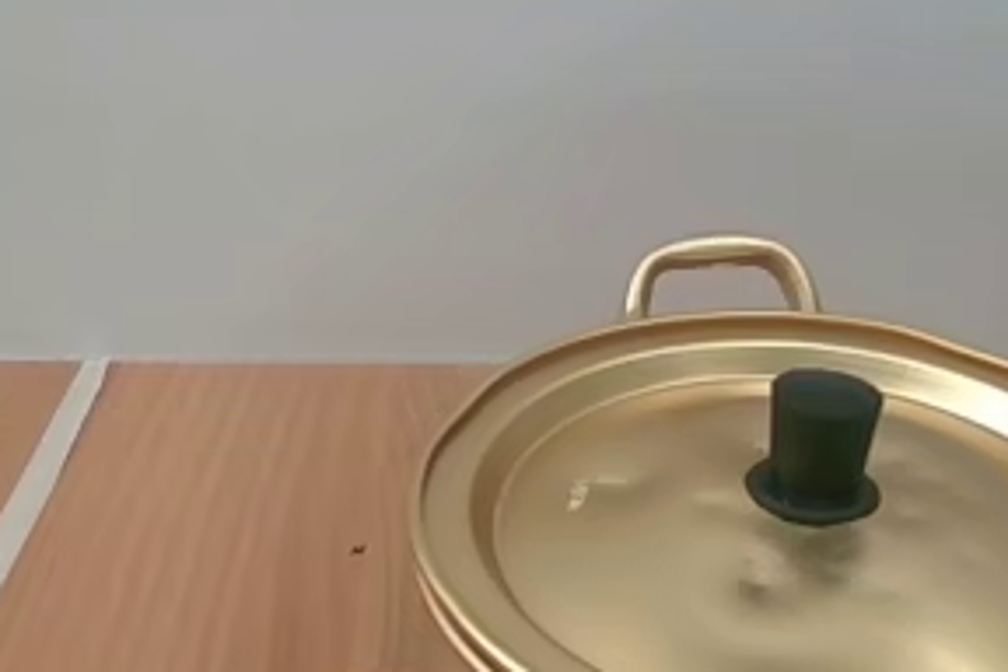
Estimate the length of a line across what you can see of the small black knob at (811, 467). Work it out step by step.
Actual span ≈ 3.2 cm
Endpoints: (807, 526), (818, 369)
Span in pixels = √((818 - 807)² + (526 - 369)²) = 157 px
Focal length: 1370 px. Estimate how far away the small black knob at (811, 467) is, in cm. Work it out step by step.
Distance = focal length · actual span / span in pixels = 1370 · 3.2 / 157 = 27.9 cm
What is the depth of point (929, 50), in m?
0.441
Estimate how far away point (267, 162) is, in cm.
45.8
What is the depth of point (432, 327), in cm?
49.0
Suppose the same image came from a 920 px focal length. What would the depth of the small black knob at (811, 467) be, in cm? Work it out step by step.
Distance = focal length · actual span / span in pixels = 920 · 3.2 / 157 = 18.8 cm
